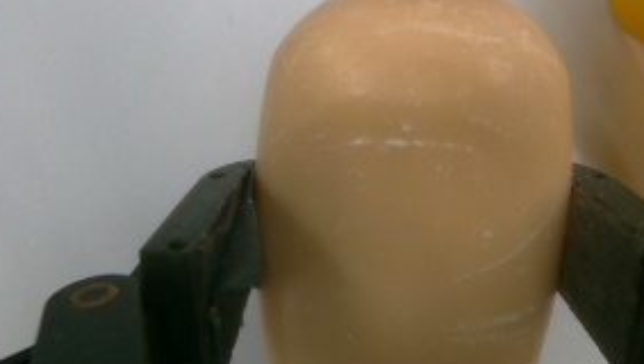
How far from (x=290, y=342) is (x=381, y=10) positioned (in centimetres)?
6.0

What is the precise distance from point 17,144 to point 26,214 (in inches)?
0.80

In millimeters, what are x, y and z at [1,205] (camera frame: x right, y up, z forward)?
(-91, -7, 147)

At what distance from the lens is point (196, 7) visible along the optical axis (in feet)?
0.475

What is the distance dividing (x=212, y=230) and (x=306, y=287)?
21mm

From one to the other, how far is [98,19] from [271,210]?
97 mm

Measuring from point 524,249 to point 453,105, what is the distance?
2.7cm

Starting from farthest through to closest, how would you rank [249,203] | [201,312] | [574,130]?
1. [574,130]
2. [249,203]
3. [201,312]

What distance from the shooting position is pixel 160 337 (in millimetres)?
70

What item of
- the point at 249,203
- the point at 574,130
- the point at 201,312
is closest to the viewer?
the point at 201,312

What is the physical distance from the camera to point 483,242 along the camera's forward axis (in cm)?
8.0

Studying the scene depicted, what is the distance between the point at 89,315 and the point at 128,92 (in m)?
0.096

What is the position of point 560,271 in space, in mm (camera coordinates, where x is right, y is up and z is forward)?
(44, -17, 89)

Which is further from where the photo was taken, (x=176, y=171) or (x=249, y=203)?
(x=176, y=171)

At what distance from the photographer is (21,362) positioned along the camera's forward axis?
64 millimetres

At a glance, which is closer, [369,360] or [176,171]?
[369,360]

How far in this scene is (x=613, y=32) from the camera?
13.7 centimetres

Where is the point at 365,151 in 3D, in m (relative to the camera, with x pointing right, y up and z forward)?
(0.007, 0.005, 0.078)

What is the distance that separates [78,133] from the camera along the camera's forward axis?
14.6 centimetres

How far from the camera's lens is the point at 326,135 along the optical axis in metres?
0.079

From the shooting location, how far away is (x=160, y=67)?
5.71 inches

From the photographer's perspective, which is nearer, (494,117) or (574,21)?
(494,117)

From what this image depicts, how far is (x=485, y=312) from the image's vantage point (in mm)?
83
